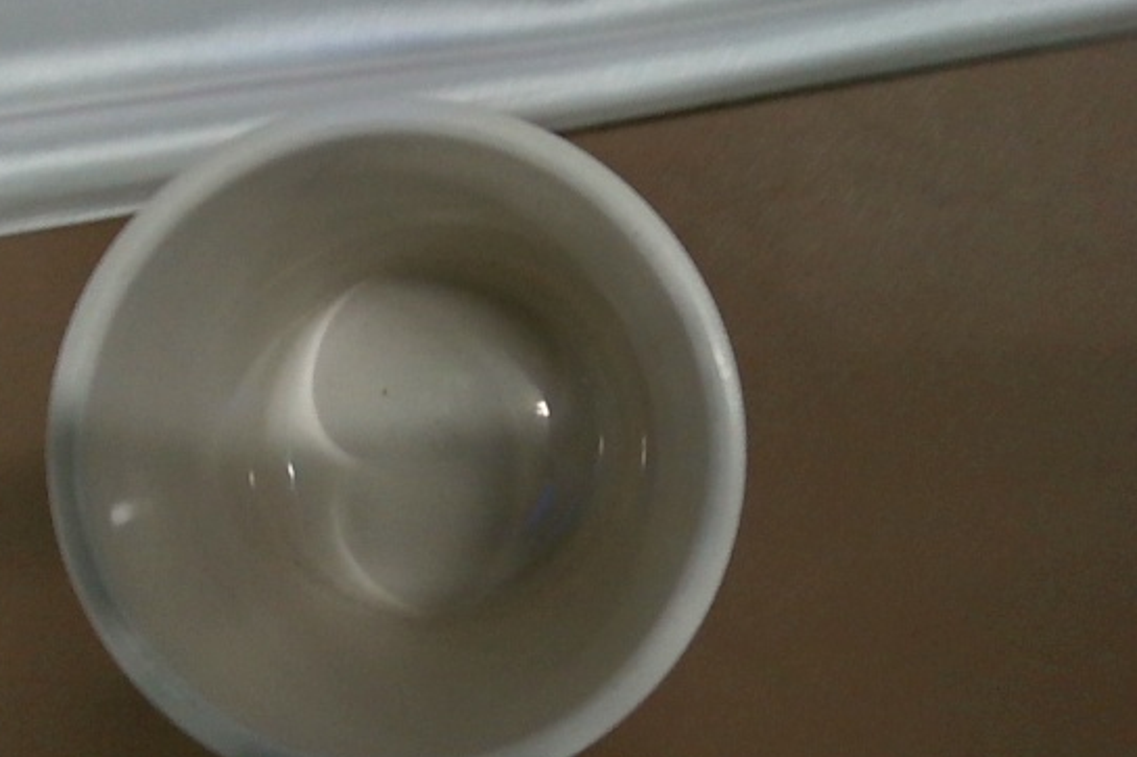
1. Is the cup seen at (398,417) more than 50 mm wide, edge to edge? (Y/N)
Y
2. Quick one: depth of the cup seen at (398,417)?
Depth: 18.1 cm.
